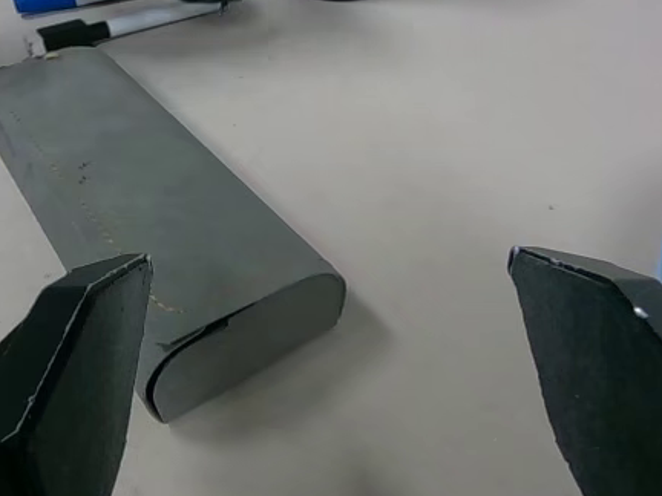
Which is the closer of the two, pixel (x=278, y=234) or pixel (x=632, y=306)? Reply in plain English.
Between pixel (x=278, y=234) and pixel (x=632, y=306), the lens is nearest to pixel (x=632, y=306).
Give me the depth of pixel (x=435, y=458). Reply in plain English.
Pixel (x=435, y=458) is at a depth of 15.4 cm.
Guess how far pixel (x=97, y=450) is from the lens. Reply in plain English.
Relative to the camera, pixel (x=97, y=450) sits at a depth of 7.4 cm.
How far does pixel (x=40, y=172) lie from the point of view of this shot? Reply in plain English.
The camera depth at pixel (x=40, y=172) is 18.7 cm.
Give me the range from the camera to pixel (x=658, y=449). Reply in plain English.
The camera sees pixel (x=658, y=449) at a depth of 7.1 cm.
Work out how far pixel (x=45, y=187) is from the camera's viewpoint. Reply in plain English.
Pixel (x=45, y=187) has a depth from the camera of 18.3 cm.
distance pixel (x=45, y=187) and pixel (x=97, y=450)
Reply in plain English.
Measured point to point, pixel (x=45, y=187) and pixel (x=97, y=450) are 13.3 cm apart.
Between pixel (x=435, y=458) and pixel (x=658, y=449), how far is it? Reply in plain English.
The segment joining pixel (x=658, y=449) and pixel (x=435, y=458) has a length of 8.9 cm.
